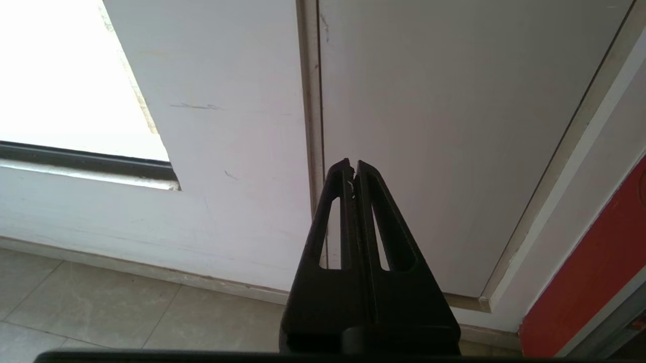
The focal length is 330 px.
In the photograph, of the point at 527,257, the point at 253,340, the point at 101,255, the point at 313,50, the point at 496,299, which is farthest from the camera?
the point at 101,255

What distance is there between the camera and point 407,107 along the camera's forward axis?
686 mm

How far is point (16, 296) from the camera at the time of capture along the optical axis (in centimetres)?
129.9

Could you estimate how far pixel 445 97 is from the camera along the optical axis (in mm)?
652

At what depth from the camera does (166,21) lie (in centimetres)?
64.8

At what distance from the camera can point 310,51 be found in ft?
2.16

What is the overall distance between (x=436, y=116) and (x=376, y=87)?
139 millimetres

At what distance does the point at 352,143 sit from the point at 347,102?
0.10m

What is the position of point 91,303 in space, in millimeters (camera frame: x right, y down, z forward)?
(-893, 462, 1262)

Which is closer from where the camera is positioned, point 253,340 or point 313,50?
point 313,50

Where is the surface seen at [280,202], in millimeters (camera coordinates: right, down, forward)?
(-113, 51, 907)

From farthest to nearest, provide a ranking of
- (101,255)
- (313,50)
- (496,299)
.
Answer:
(101,255) > (496,299) > (313,50)

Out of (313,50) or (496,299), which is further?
(496,299)

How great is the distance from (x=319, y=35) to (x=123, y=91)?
567mm

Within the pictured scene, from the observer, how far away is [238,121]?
766 millimetres

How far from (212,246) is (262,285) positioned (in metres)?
0.24

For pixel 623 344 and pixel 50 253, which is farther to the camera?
pixel 50 253

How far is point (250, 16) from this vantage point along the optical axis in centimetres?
61.0

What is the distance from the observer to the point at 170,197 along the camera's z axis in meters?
1.00

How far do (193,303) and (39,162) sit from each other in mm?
707

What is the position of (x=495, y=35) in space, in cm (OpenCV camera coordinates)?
(30.2, -25.9, 56.7)

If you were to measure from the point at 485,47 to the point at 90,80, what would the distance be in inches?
37.29

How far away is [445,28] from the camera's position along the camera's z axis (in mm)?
578
